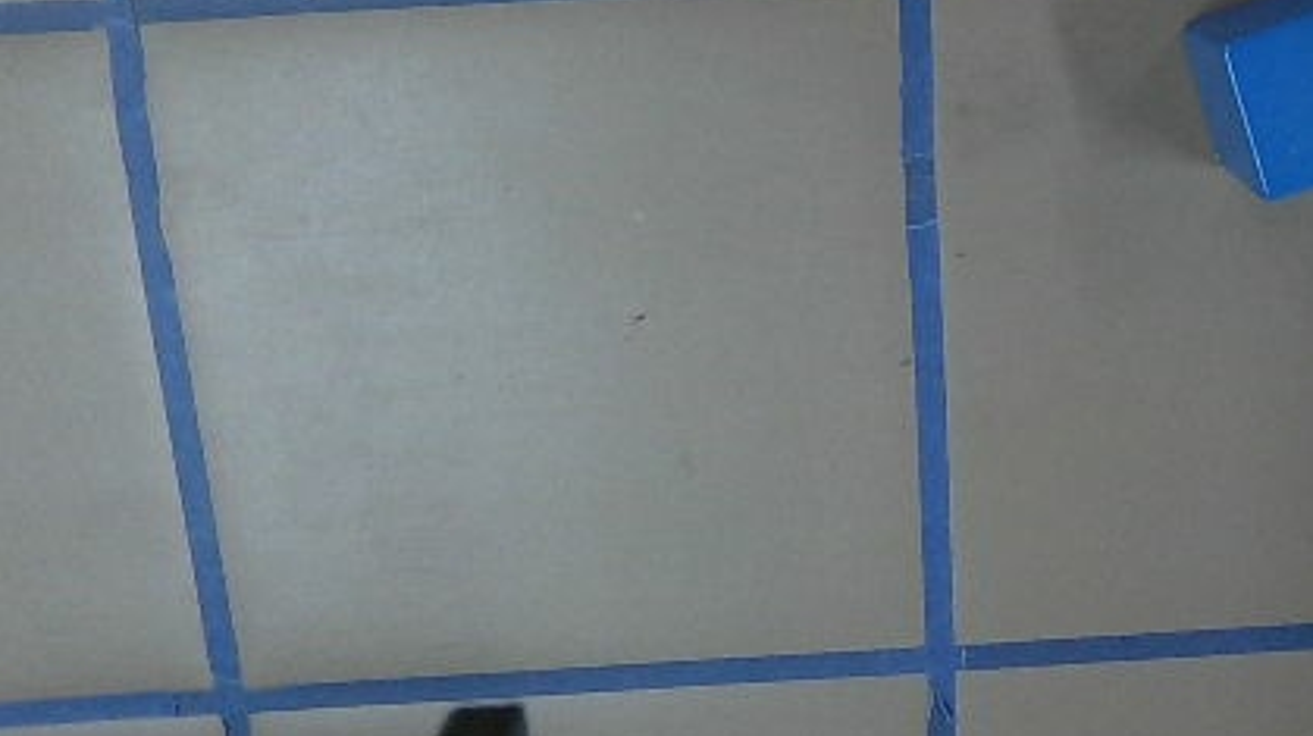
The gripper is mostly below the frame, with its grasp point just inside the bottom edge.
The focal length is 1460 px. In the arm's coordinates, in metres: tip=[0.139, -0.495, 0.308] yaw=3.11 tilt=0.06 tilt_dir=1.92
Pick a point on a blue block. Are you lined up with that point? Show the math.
Blue block: at (1305, 79)
Spot straight below the gripper: (878, 233)
Error right in the image ≈ 0.119 m
Error up in the image ≈ 0.051 m
Image right, in the arm's axes = (cos(yaw), sin(yaw)) = (cos(3.11), sin(3.11)) = (-1.000, 0.032)
Image up, in the arm's axes = (-sin(yaw), cos(yaw)) = (-0.032, -1.000)
Move = error right * image right + error up * image up = 0.119 * (-1.000, 0.032) + 0.051 * (-0.032, -1.000) = (-0.121, -0.047) m
Goal = tip + move = (0.139, -0.495) + (-0.121, -0.047) = (0.018, -0.542) m
Distance to move = sqrt((-0.121)^2 + (-0.047)^2) = 0.130 m
Lined up (within 0.02 m)? 0.130 >= 0.02, so no
